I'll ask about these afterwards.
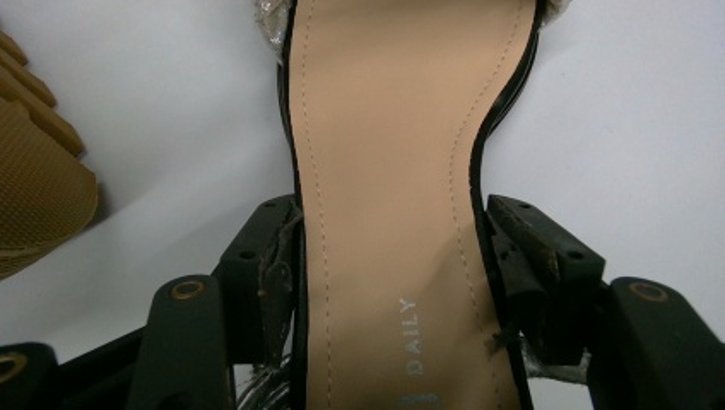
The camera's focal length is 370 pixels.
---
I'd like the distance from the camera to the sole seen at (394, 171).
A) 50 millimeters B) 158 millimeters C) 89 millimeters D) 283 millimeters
C) 89 millimeters
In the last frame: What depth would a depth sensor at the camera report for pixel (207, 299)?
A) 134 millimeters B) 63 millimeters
B) 63 millimeters
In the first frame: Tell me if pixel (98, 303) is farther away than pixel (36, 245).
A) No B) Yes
B) Yes
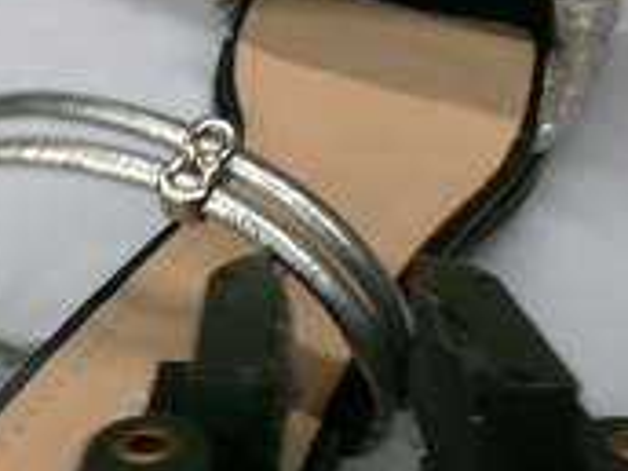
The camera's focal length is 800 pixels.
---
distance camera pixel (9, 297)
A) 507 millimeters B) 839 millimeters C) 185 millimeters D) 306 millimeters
C) 185 millimeters
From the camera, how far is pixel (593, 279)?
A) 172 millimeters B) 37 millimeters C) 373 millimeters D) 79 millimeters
A) 172 millimeters
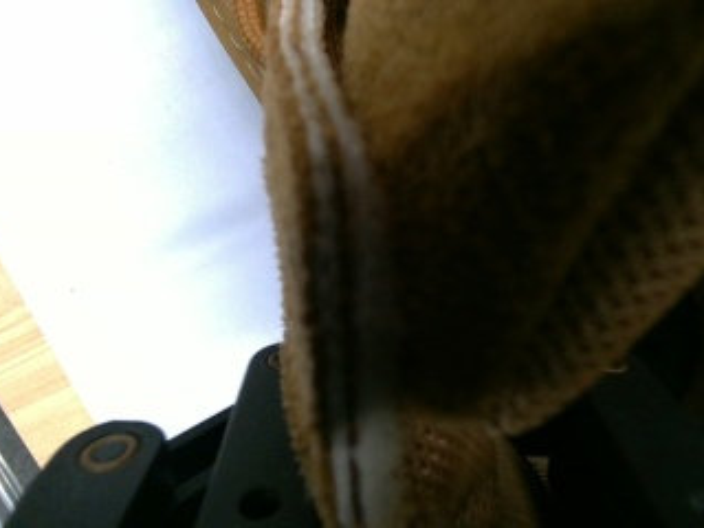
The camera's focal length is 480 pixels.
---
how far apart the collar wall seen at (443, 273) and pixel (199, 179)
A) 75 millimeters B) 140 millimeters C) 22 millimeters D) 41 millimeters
B) 140 millimeters
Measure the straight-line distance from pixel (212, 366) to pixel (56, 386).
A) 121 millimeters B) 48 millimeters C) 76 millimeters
C) 76 millimeters
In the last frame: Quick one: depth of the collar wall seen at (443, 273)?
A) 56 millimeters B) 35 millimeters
A) 56 millimeters
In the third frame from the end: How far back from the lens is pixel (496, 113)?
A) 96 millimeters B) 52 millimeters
A) 96 millimeters
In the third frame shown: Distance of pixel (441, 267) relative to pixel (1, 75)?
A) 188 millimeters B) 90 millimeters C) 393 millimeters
A) 188 millimeters
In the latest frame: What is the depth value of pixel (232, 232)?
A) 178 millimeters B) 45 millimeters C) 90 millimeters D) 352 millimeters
A) 178 millimeters
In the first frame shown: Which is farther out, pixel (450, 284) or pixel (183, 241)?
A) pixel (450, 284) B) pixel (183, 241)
B) pixel (183, 241)
